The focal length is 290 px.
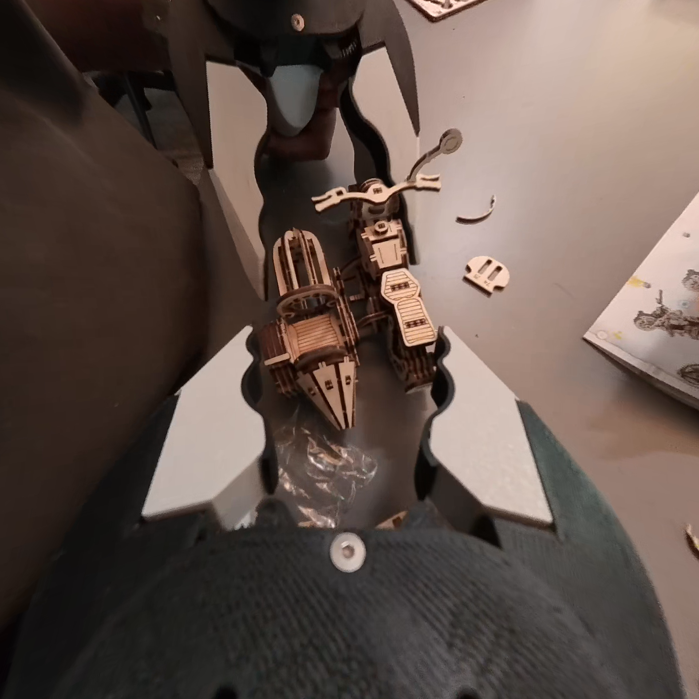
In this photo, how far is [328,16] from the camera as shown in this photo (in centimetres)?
12.8

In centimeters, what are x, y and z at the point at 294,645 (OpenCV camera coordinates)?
(-0.8, 4.1, 4.0)

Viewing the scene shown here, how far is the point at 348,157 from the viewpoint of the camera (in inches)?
9.18

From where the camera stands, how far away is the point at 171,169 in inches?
7.95

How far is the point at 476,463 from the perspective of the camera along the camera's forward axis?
0.07 metres

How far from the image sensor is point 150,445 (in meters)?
0.07

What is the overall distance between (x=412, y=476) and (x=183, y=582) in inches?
5.06

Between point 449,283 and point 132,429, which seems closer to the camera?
point 132,429

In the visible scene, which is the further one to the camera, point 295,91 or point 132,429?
point 295,91

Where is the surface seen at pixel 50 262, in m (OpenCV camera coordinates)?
(-0.112, -0.033, 0.110)

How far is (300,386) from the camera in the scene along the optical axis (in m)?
0.14

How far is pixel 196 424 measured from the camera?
0.258ft

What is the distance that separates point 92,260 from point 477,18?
388 millimetres

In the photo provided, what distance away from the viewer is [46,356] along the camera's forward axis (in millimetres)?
102

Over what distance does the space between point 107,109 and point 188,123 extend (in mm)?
1580

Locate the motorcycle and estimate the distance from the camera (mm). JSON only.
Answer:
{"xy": [389, 257], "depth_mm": 147}

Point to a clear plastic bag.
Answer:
[325,465]

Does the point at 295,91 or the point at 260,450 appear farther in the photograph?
the point at 295,91

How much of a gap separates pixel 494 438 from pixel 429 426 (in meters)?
0.02
